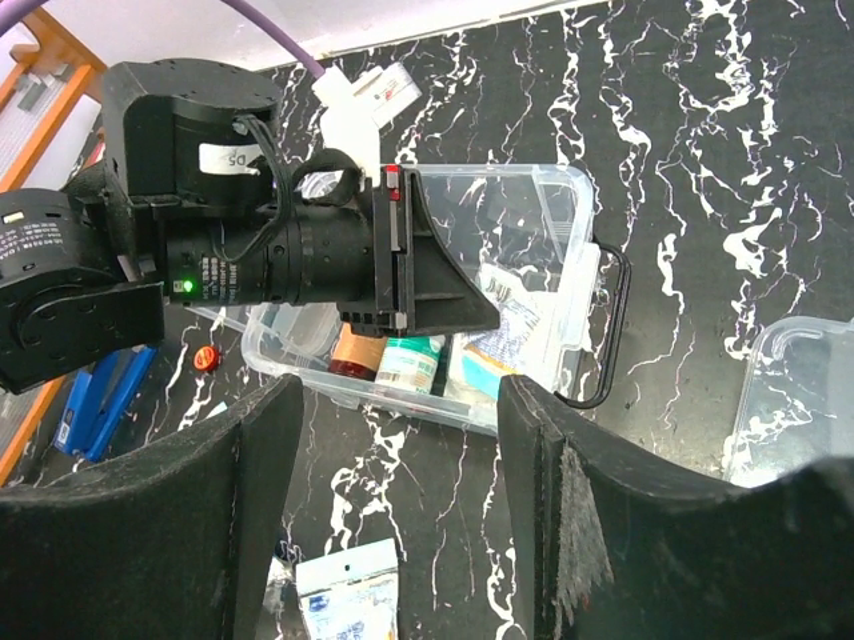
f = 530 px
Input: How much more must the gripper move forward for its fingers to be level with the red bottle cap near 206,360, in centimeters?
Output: That'd be 22.6 cm.
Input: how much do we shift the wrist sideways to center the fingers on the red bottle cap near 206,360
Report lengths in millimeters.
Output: That's 209 mm to the left.
